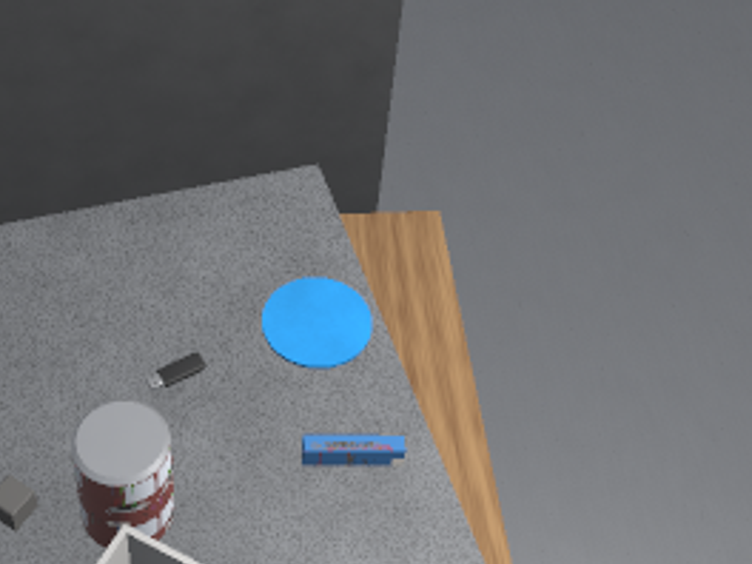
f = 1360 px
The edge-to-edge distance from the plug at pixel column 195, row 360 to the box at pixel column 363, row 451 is 0.115 metres.
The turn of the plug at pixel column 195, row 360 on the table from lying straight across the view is 34 deg.
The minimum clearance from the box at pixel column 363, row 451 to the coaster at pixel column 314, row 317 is 0.082 metres.
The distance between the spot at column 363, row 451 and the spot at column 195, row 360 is 0.173 metres.
